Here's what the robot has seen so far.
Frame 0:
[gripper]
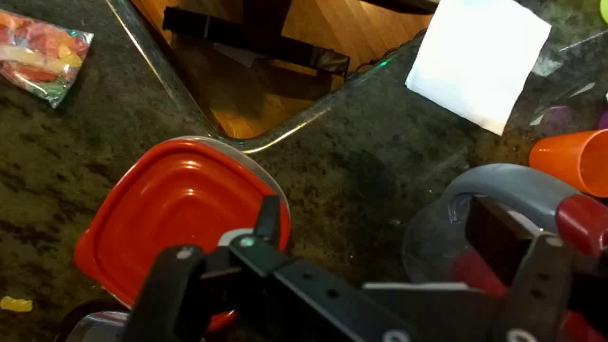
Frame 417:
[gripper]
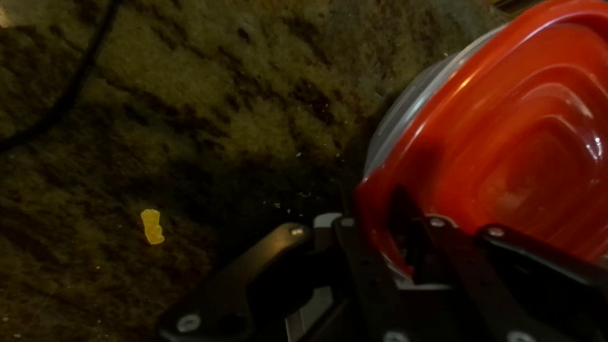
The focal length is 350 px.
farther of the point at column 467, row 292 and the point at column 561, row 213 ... the point at column 561, row 213
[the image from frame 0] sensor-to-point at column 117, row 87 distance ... 37.3 cm
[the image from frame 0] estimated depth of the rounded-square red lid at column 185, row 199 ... 31.2 cm
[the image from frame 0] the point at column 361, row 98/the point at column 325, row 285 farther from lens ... the point at column 361, row 98
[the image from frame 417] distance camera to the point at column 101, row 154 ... 24.3 cm
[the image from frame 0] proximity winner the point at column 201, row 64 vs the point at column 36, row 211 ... the point at column 36, row 211
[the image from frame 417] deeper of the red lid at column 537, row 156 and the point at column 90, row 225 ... the point at column 90, row 225
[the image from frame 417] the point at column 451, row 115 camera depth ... 15.7 cm
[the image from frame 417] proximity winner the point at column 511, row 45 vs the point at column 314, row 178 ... the point at column 511, row 45
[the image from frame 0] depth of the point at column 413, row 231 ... 43.7 cm
